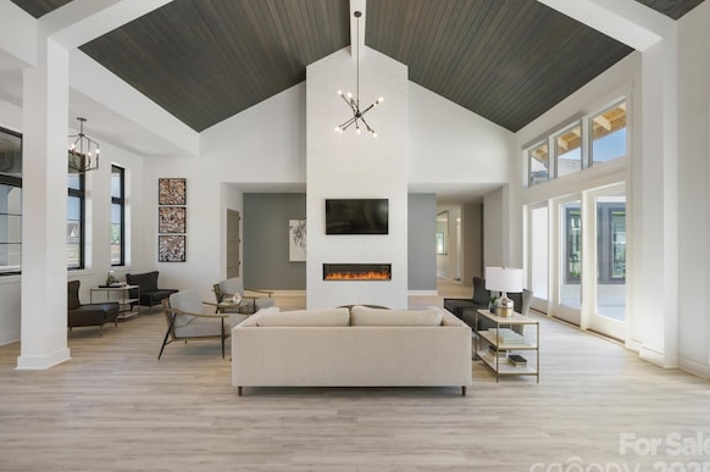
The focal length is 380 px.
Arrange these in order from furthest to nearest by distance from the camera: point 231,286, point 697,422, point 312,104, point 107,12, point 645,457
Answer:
point 312,104
point 231,286
point 107,12
point 697,422
point 645,457

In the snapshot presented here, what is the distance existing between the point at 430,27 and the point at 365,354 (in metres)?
5.38

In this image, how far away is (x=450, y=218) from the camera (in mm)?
14255

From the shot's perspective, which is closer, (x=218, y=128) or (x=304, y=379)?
(x=304, y=379)

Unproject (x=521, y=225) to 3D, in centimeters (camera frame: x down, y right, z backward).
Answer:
(-23, 355, -800)

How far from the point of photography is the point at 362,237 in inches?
295

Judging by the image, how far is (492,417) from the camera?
2878 mm

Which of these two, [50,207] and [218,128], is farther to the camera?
[218,128]

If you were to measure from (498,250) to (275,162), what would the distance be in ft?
18.3

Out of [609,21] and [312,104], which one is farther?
[312,104]

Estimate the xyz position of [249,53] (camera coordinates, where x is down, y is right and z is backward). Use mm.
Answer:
(-3057, -1766, -6356)

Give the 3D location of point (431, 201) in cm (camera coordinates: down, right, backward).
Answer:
(-89, 200, -987)

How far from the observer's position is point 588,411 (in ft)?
9.81

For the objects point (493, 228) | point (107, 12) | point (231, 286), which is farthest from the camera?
point (493, 228)

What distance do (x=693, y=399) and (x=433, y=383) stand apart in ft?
7.34

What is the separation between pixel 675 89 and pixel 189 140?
25.8ft

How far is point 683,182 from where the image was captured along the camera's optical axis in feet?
13.1

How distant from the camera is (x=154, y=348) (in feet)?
15.8

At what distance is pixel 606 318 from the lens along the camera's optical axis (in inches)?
214

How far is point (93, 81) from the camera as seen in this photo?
5010mm

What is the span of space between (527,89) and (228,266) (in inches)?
280

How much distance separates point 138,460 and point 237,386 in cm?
102

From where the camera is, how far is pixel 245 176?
8.28 m
